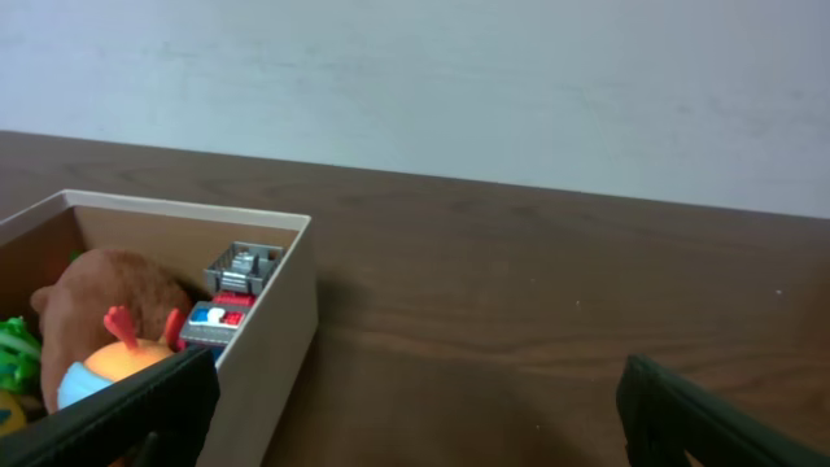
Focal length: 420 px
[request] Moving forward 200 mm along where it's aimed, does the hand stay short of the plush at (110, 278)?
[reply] No.
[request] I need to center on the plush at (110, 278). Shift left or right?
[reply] The plush at (110, 278)? left.
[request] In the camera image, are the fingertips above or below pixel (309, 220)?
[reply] The fingertips appear below pixel (309, 220) in the camera image.
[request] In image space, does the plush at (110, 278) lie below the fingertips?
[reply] No.
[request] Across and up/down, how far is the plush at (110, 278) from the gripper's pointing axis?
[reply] It's 173 mm left and 53 mm down in the gripper's frame.
